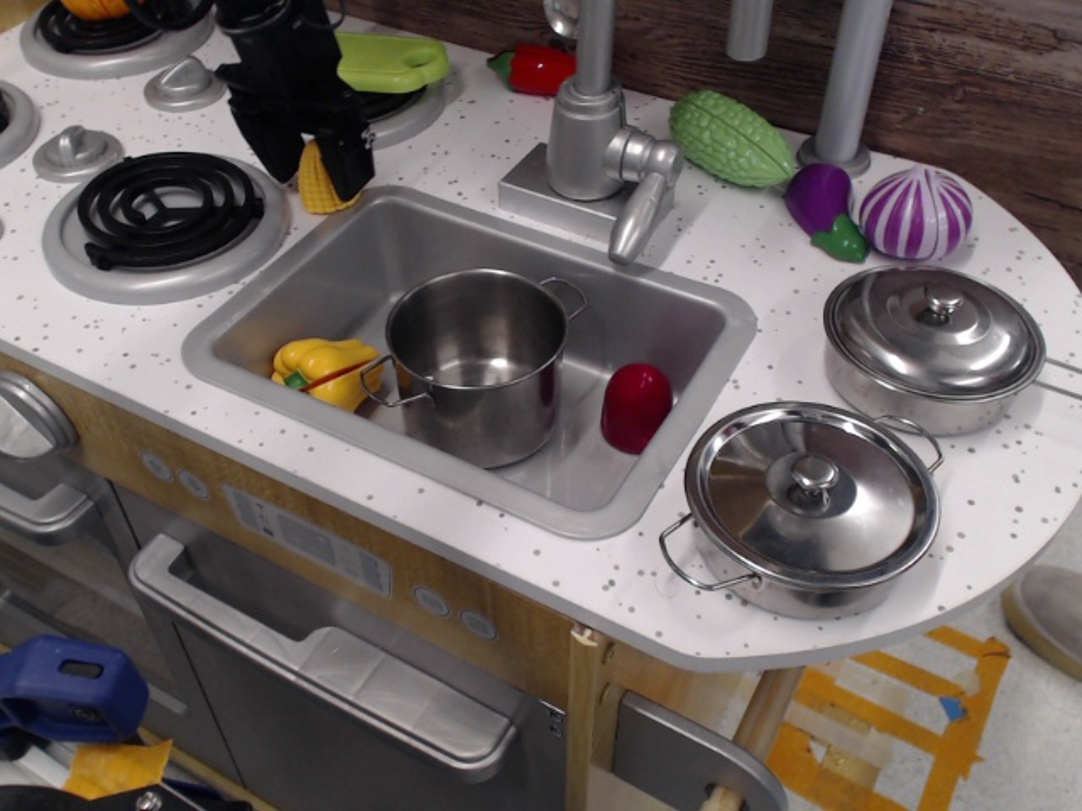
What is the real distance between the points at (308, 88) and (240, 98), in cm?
5.4
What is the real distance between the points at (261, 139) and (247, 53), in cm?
6.3
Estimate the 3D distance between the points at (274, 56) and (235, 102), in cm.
6.5
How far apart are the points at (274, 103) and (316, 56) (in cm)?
3.4
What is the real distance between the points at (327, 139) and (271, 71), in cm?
4.3
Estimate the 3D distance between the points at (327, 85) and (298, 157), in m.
0.08
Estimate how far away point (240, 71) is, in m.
0.57
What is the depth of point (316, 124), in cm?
55.9
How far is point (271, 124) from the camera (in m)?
0.59
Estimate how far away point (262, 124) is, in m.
0.58
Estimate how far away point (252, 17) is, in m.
0.51
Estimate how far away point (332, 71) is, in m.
0.55
